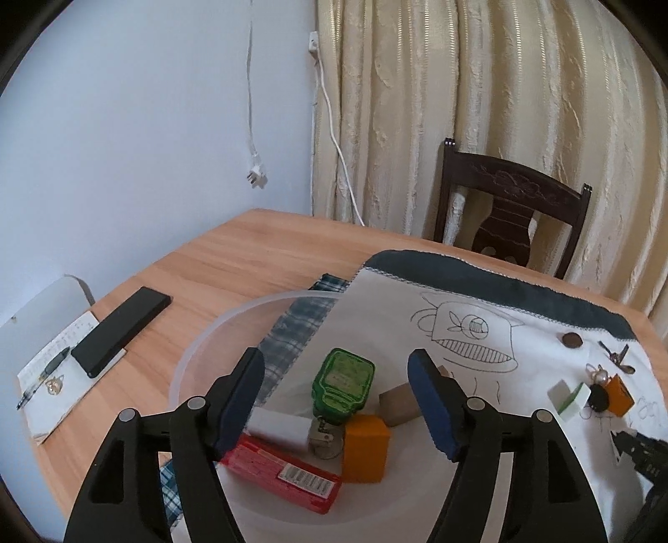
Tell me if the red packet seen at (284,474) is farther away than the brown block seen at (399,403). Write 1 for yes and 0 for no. 0
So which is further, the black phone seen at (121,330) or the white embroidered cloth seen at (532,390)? black phone
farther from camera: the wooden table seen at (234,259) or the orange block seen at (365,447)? wooden table
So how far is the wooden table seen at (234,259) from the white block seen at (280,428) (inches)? 12.5
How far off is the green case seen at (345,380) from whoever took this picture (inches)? 7.3
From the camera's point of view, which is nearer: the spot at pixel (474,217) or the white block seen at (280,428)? white block seen at (280,428)
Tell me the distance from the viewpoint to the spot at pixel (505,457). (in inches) 5.5
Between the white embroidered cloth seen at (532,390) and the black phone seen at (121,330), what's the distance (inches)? 18.6
